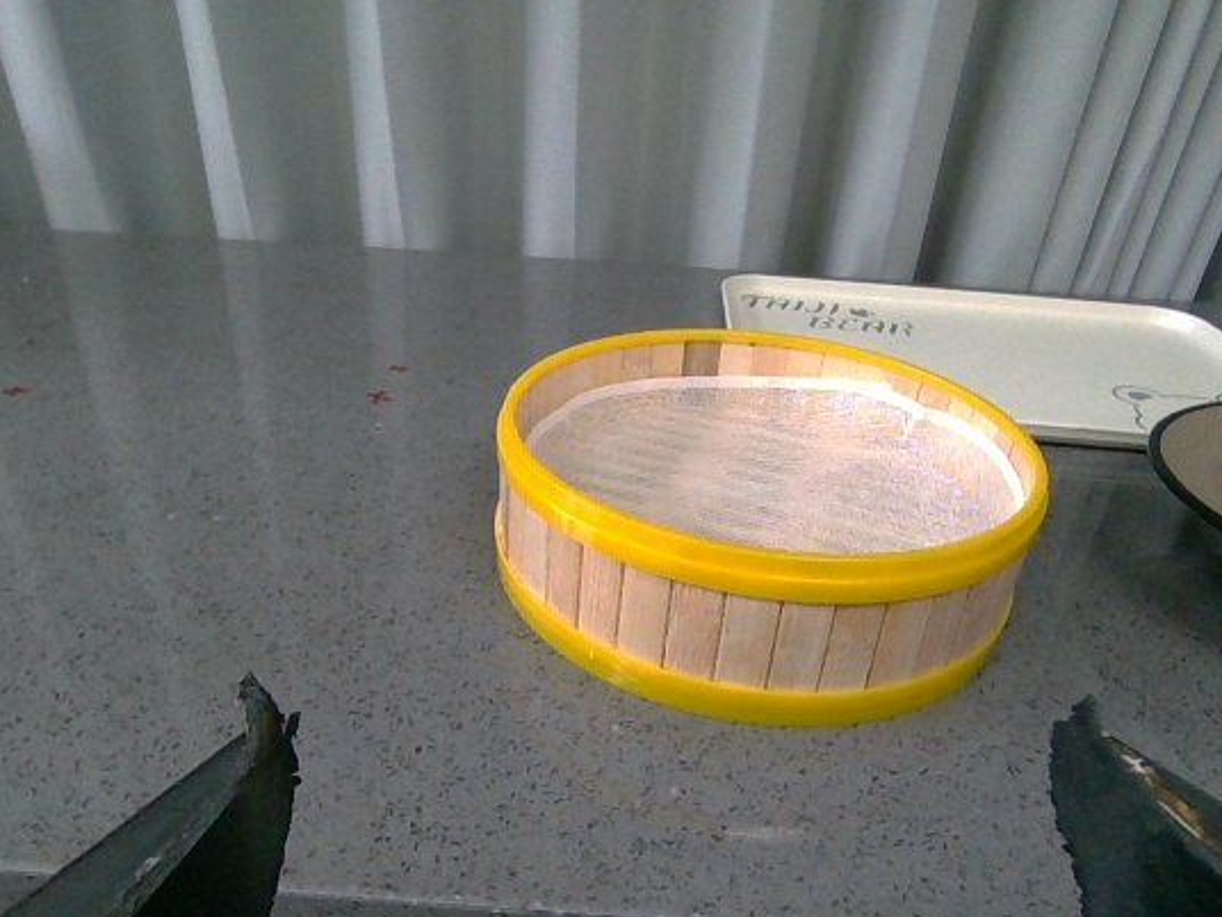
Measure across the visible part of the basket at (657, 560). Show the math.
Physical size ≈ 18.6 cm
Edge pixels: (501, 500), (1022, 555)
Apparent size = √((1022 − 501)² + (555 − 500)²) = 524 px
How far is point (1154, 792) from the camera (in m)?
0.085
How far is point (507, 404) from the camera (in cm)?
37.6
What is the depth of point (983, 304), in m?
0.750
